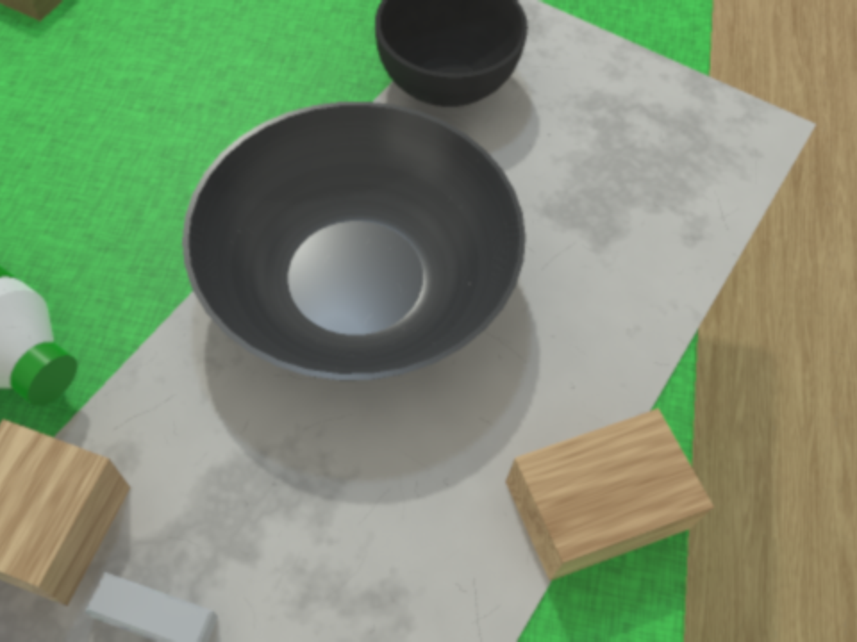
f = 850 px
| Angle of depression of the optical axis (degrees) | 60 |
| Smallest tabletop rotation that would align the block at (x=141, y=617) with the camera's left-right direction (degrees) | 17 |
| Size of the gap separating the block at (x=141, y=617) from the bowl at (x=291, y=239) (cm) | 11.3 |
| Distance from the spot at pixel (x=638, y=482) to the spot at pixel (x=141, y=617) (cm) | 23.1 |
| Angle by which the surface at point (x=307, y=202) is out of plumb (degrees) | 53 |
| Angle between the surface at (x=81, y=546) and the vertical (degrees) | 0 |
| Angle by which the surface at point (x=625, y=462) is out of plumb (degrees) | 90 |
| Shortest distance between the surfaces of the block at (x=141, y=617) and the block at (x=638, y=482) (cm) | 15.1 |
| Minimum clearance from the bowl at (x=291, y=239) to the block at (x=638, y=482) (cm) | 5.6 |
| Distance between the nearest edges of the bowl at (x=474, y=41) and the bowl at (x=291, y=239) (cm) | 3.2 |
